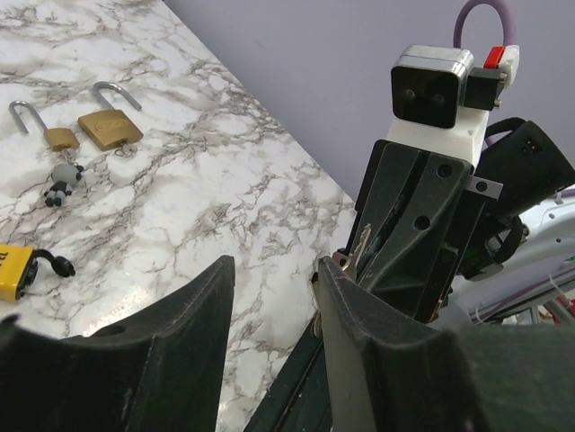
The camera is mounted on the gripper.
After a vertical cut through the gripper's center, which piece, right or left, should I keep to get rid of the yellow padlock seen at column 13, row 270?
=> right
If you faced the camera, which of your ears, right or left, would be nearer to the small panda keychain seen at column 61, row 180?
=> right
If the picture loses rows of pixels from its top, does the yellow padlock seen at column 13, row 270 outlast the small panda keychain seen at column 61, row 180?
=> yes
If this image were split down the middle into two tiles, which tile would lack the yellow padlock seen at column 13, row 270, left or right?
=> right
